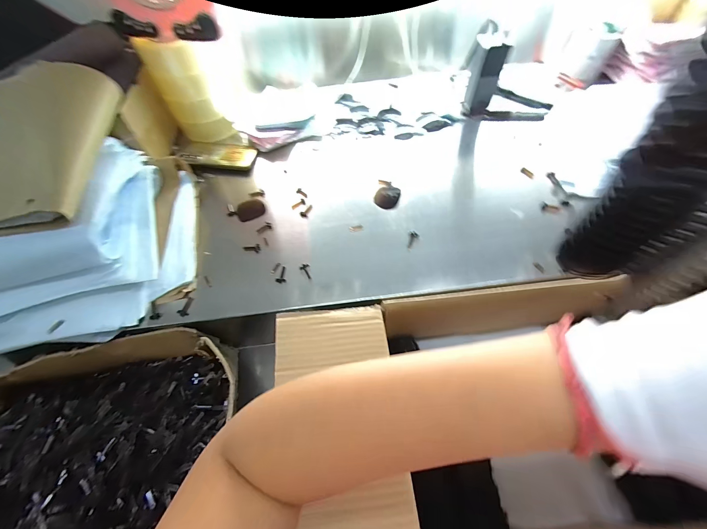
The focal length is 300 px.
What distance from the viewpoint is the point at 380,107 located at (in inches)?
27.75

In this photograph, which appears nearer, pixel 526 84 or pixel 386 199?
pixel 386 199

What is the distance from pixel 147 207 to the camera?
485mm

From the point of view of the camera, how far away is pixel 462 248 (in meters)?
0.49

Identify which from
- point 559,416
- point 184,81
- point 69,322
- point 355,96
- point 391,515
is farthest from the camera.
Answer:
point 355,96

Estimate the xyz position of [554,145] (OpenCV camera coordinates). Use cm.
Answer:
(39.8, -23.6, 59.4)

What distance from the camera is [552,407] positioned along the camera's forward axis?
4.11 inches

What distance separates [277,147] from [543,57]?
72.7cm

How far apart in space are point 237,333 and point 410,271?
32.7 cm

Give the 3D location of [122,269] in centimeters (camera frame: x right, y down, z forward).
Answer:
(-32.5, 0.7, 42.3)

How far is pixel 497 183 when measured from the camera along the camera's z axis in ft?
1.86

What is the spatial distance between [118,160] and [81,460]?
43.2cm

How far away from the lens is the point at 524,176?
0.56 metres

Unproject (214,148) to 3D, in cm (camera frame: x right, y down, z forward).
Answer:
(-30.2, -25.2, 65.2)

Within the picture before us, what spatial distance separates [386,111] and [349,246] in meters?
0.38

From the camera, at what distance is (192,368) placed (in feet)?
1.60

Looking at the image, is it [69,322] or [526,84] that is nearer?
[69,322]

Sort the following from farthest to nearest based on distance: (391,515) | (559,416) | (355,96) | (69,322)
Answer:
(355,96) > (69,322) > (391,515) > (559,416)

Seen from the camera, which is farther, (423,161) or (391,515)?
(423,161)

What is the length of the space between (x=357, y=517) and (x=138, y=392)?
38.7 cm

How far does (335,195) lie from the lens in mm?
562

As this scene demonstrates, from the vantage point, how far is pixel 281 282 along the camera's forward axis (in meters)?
0.47

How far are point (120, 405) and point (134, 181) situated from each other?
34.6cm
